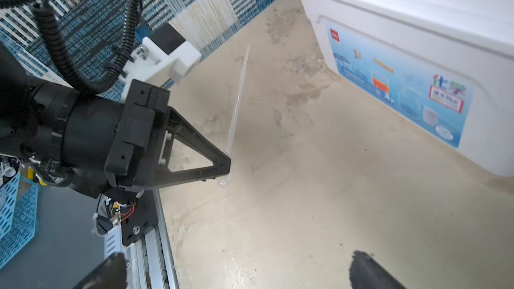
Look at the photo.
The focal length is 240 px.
> Which way should you move, and how far in each direction, so you point directly at the bin near <417, 91> in inches? Tell me briefly.
Roughly 7.3 inches to the right and 0.6 inches up.
> Along the gripper's forward direction, how far do the fingertips have left to the bin near <417, 91> in inches? Tell me briefly.
Still 6.7 inches.
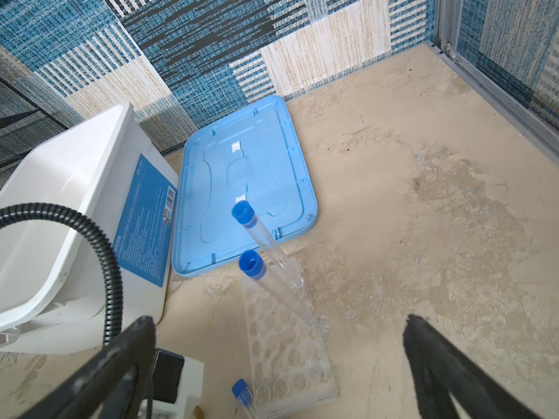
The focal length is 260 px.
> Which way should you move, and how far in each direction, so you point directly at the rack near <286, 342> in inches? Tell me briefly.
Roughly 0.4 inches to the right and 7.6 inches down.
> Along the gripper's forward direction, how far do the fingertips have left to the rack near <286, 342> in inches? Tell me briefly.
Still 5.0 inches.
